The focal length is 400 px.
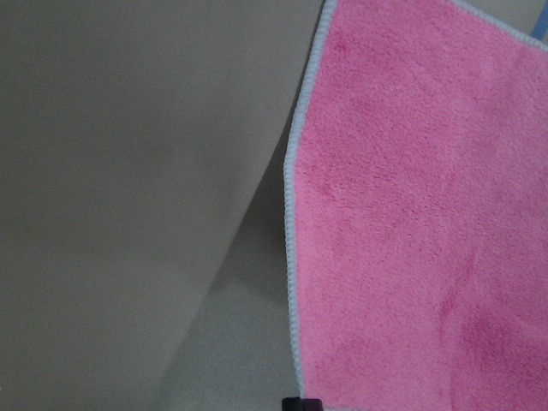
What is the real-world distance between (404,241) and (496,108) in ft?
0.324

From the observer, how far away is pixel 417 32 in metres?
0.223

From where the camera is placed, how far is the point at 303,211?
0.712 feet

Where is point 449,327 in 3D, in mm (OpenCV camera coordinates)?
(108, 74, 245)

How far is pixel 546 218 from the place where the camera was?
0.258 m

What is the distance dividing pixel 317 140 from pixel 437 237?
0.310 ft

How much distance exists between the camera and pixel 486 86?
0.777 feet

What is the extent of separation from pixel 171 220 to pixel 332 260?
90mm

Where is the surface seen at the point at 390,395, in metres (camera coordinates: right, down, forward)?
(0.069, 0.111, 0.235)

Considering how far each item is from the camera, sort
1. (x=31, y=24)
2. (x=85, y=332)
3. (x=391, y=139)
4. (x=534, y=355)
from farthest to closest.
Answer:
1. (x=534, y=355)
2. (x=391, y=139)
3. (x=85, y=332)
4. (x=31, y=24)

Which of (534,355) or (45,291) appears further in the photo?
(534,355)

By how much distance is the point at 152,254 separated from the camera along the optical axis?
0.208 meters

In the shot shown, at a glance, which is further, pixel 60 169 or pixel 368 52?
pixel 368 52

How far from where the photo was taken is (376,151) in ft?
0.734

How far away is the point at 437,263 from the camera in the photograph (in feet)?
0.787

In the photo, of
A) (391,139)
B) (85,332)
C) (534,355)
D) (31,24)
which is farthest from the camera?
(534,355)

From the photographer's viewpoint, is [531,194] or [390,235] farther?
[531,194]

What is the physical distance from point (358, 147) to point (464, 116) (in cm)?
7.0

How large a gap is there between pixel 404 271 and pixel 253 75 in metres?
0.141

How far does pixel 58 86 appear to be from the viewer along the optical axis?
18.6cm

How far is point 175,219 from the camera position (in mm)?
208

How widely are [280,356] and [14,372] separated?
13.9cm

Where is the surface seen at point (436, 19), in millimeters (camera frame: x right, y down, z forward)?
(92, -107, 226)
